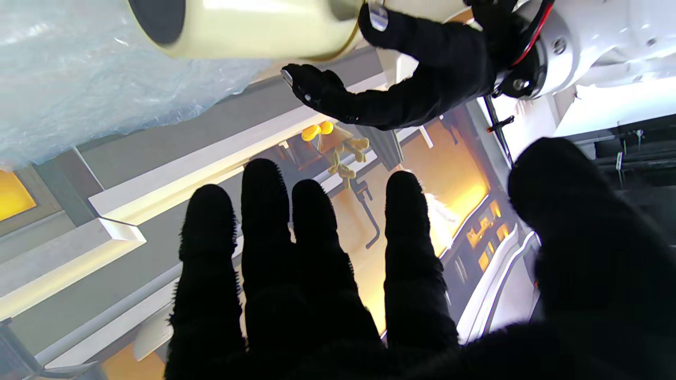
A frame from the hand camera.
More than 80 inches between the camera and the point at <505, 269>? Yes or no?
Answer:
no
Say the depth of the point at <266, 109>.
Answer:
about 620 millimeters
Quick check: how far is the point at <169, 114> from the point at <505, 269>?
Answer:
about 1163 millimeters
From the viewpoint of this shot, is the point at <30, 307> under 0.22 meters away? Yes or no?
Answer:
no
